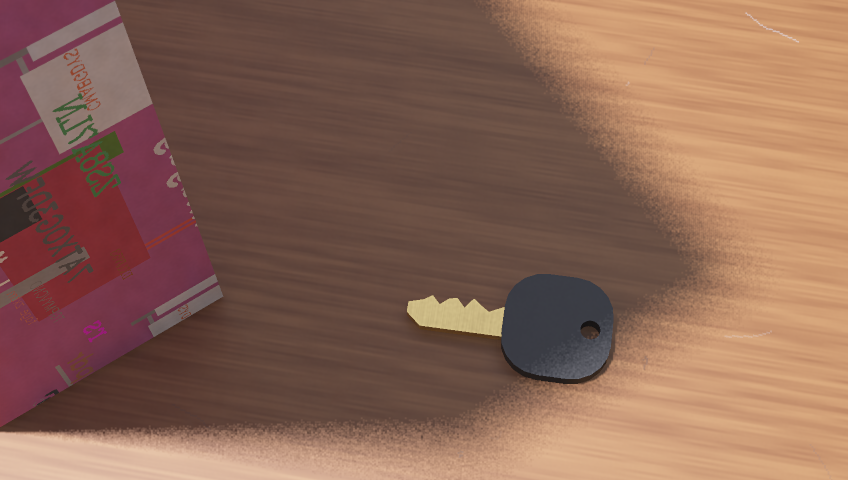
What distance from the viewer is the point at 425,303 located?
28.7 centimetres

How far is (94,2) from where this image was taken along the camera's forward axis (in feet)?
0.634

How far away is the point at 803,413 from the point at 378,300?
0.285ft

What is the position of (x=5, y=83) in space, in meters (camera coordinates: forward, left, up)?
(0.196, 0.058, 0.022)

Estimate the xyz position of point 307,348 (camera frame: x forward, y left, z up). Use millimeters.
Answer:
(286, 23, -22)

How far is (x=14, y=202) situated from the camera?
220 millimetres

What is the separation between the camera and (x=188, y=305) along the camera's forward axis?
11.18 inches

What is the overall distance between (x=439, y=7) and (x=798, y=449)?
0.124 meters

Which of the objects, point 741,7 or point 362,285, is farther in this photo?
point 741,7

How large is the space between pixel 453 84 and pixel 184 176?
0.202ft

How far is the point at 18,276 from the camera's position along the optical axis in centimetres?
23.8

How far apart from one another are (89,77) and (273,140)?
0.333ft

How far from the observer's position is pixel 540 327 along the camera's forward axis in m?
0.284

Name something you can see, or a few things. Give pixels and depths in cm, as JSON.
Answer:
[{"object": "key", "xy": [534, 326], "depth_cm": 28.4}]

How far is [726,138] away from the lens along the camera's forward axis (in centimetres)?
30.5

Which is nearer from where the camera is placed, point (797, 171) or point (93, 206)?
point (93, 206)

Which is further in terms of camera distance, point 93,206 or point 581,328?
point 581,328

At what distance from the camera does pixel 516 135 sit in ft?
1.003
